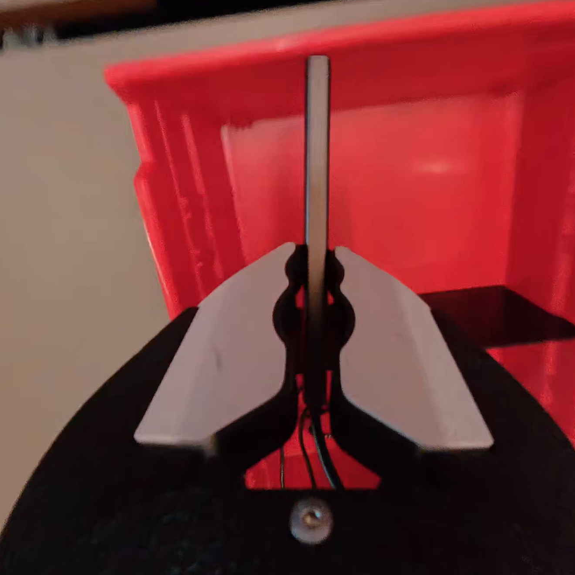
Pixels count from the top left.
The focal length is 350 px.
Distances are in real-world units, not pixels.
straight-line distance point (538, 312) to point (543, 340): 3.5 cm
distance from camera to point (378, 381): 7.3 cm
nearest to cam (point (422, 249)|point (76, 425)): Point (76, 425)
